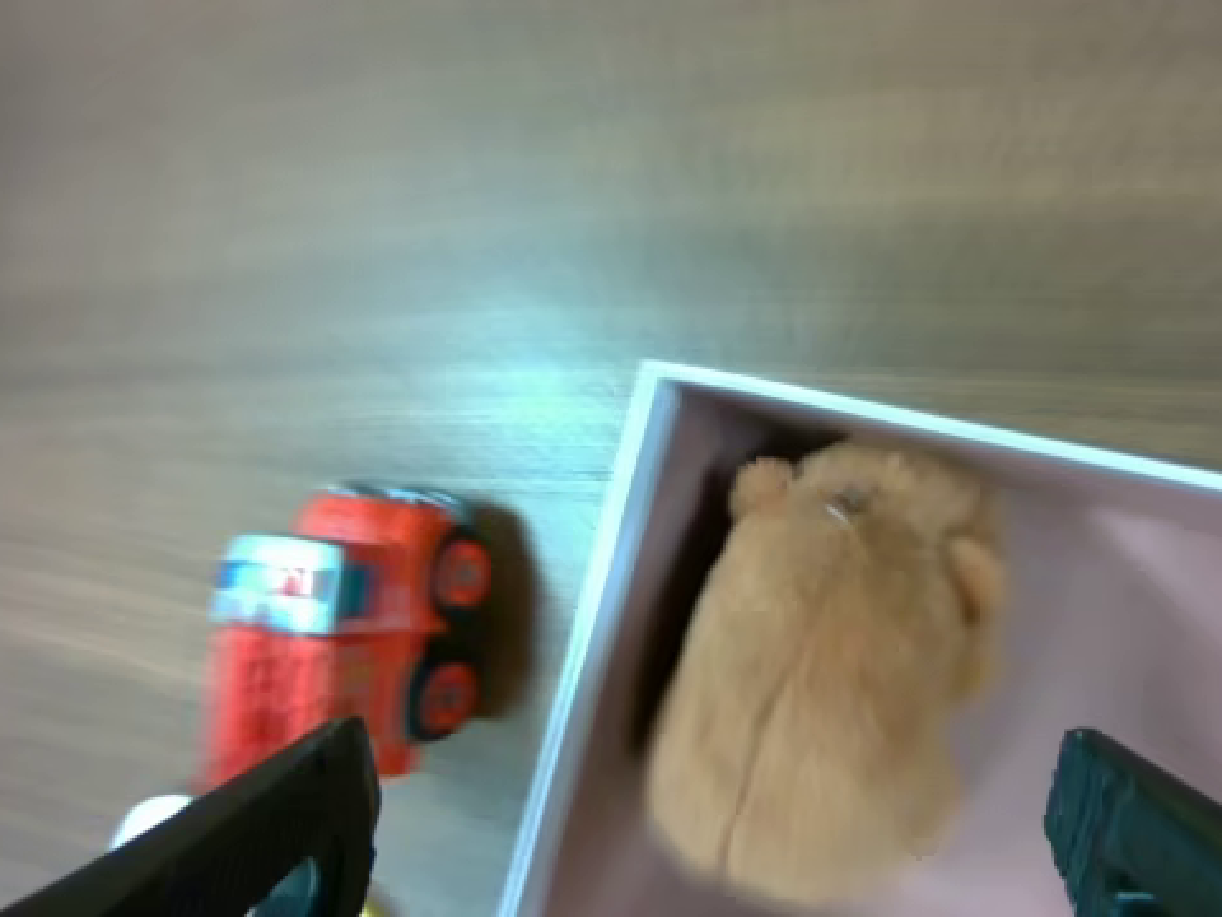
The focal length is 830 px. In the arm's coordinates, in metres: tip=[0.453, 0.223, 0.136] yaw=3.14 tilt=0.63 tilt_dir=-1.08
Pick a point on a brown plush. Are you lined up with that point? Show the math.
Brown plush: at (800, 780)
Where the gripper would land if it went straight down: (836, 684)
Offset right in the image: about -0.007 m
Offset up in the image: about -0.018 m
Image right, in the arm's axes = (cos(yaw), sin(yaw)) = (cos(3.14), sin(3.14)) = (-1.000, 0.002)
Image up, in the arm's axes = (-sin(yaw), cos(yaw)) = (-0.002, -1.000)
Move = offset right * image right + offset up * image up = -0.007 * (-1.000, 0.002) + (-0.018) * (-0.002, -1.000) = (0.007, 0.018) m
Goal = tip + move = (0.453, 0.223) + (0.007, 0.018) = (0.460, 0.241) m
Length of the move = sqrt(0.007^2 + 0.018^2) = 0.019 m
Lined up (within 0.02 m)? 0.019 < 0.02, so yes
